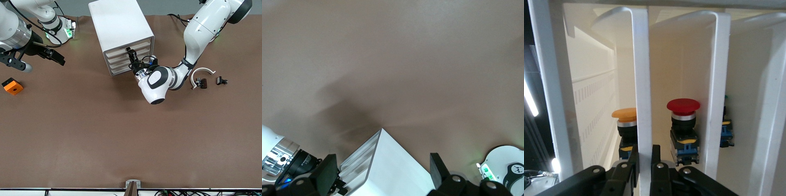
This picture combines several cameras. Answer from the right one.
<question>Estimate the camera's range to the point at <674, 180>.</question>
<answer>4.3 in</answer>
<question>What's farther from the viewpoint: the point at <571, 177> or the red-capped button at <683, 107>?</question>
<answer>the red-capped button at <683, 107></answer>
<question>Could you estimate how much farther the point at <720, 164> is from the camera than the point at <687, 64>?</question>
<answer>1.8 in</answer>
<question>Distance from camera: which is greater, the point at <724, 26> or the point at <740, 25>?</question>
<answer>the point at <740, 25></answer>
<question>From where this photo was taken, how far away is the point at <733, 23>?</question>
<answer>6.4 in</answer>
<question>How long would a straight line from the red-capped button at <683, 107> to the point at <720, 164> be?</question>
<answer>6.0 in</answer>
